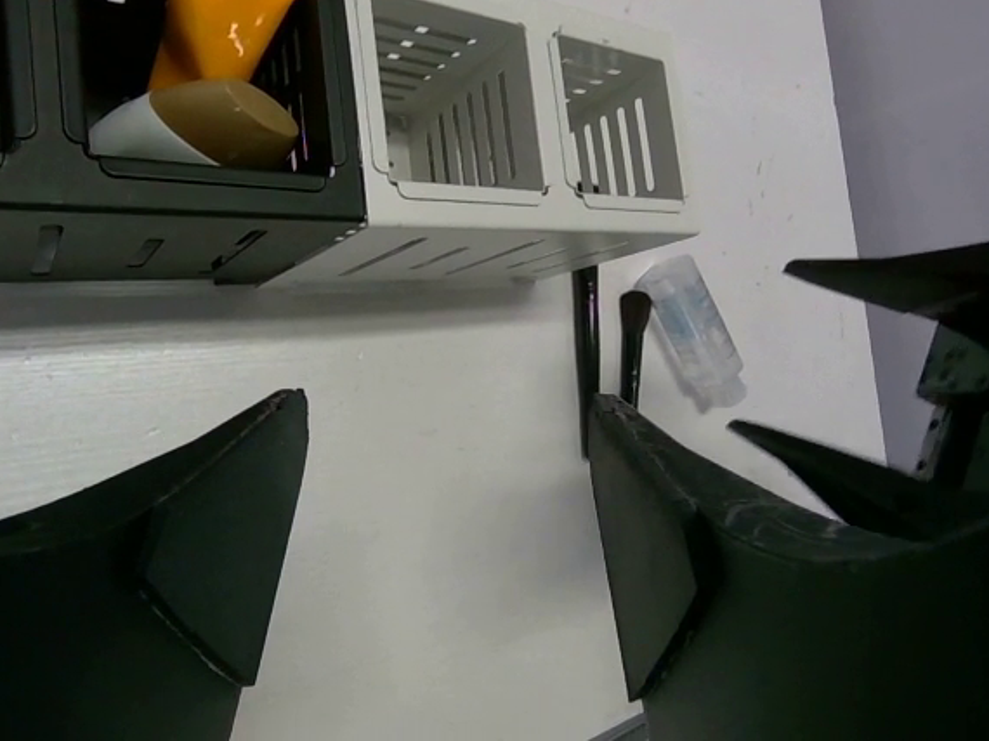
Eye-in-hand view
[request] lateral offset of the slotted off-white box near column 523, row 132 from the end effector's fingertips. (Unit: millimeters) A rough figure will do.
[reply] 28 to the right
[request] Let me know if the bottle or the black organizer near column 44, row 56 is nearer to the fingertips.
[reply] black organizer
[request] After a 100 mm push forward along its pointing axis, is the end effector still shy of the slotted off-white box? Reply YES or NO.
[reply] YES
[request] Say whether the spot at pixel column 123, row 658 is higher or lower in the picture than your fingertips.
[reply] lower
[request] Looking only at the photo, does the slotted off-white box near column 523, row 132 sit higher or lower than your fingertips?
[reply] higher
